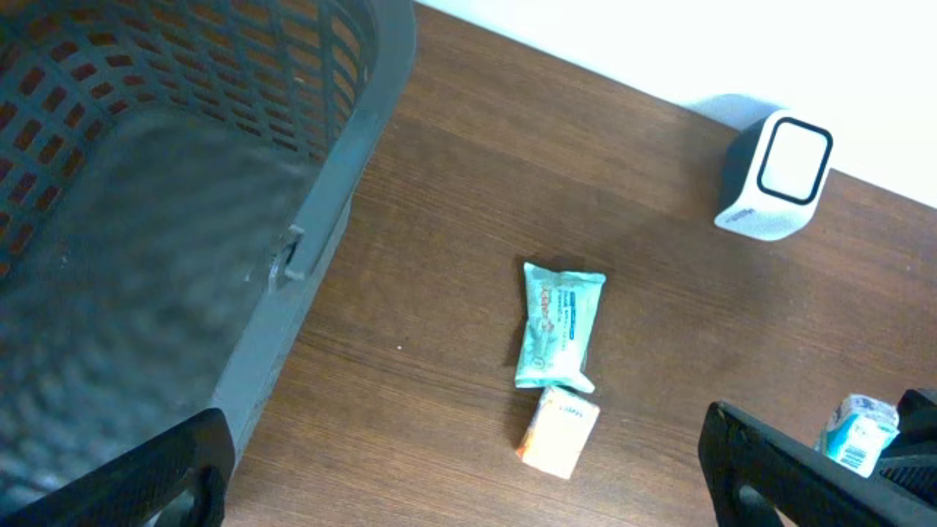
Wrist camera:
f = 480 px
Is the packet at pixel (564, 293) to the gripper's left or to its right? Right
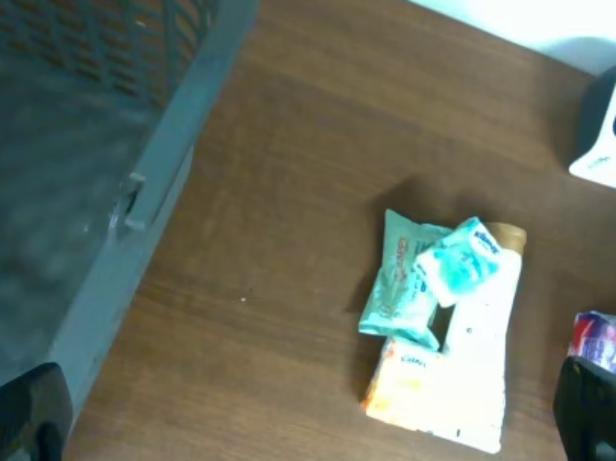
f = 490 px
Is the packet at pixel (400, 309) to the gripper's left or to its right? Right
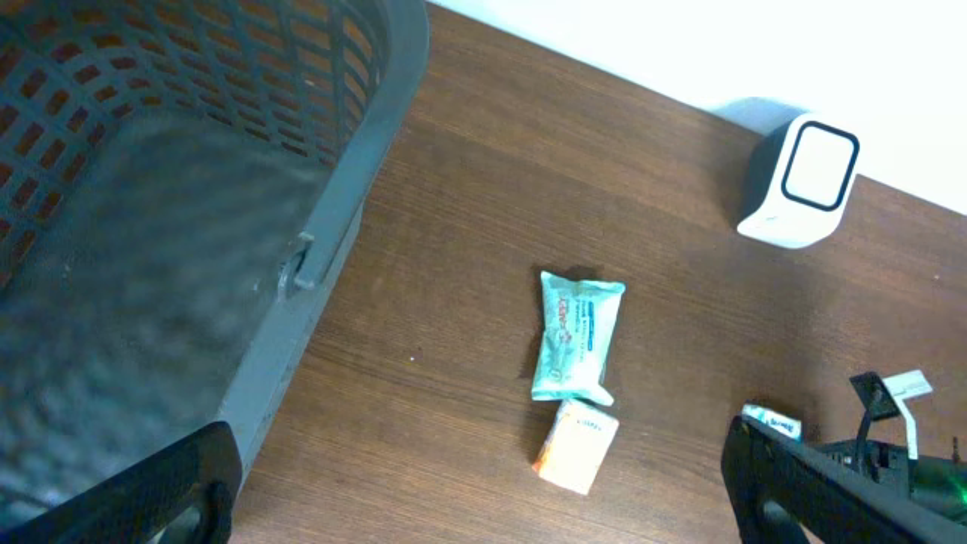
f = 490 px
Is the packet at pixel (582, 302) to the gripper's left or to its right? Right
